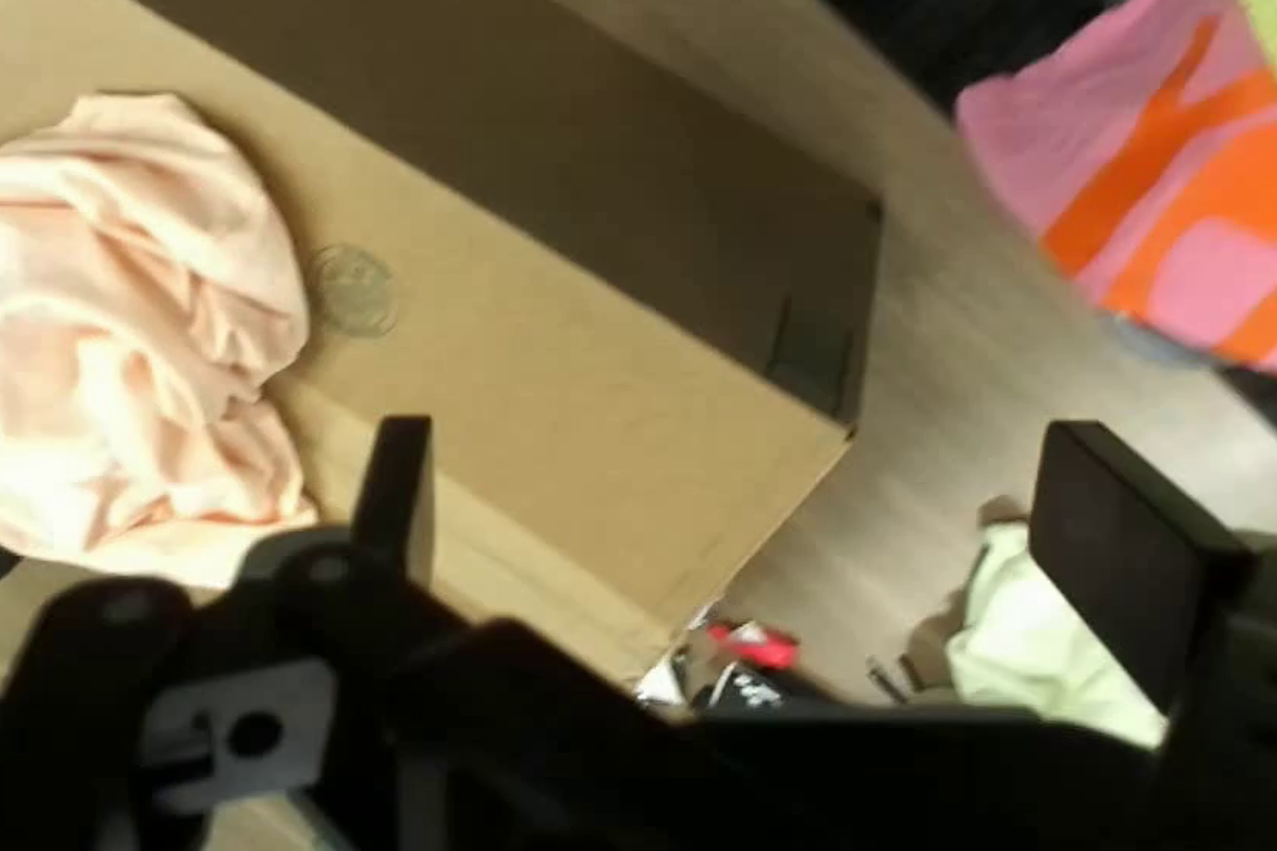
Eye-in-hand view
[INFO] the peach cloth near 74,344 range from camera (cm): 54
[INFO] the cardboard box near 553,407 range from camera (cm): 55
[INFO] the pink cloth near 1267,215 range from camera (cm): 32
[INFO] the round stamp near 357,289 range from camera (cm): 55
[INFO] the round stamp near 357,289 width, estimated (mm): 43
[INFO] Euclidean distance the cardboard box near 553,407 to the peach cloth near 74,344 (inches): 9
